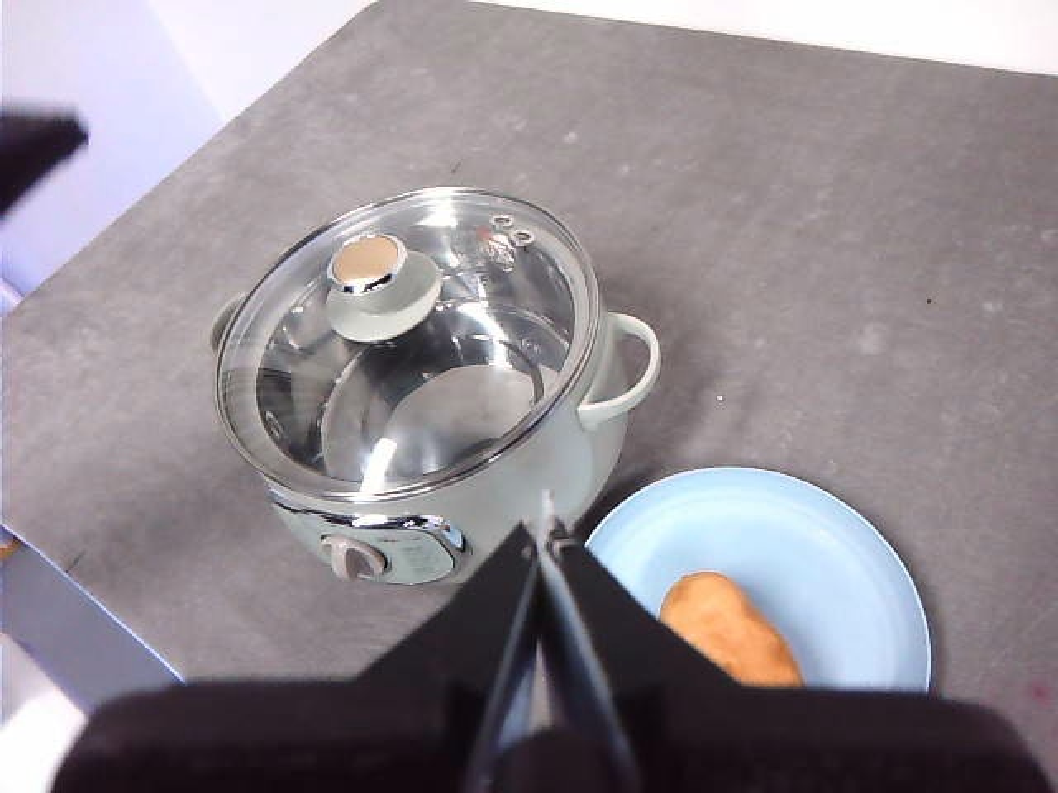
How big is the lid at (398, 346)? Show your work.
Real span ≈ 24.1 cm
Edge pixels: (222, 414), (593, 273)
Span in the image = √((593 - 222)² + (414 - 273)²) = 397 px
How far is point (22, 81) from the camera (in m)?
1.265
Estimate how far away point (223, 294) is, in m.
0.719
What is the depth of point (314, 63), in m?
0.944
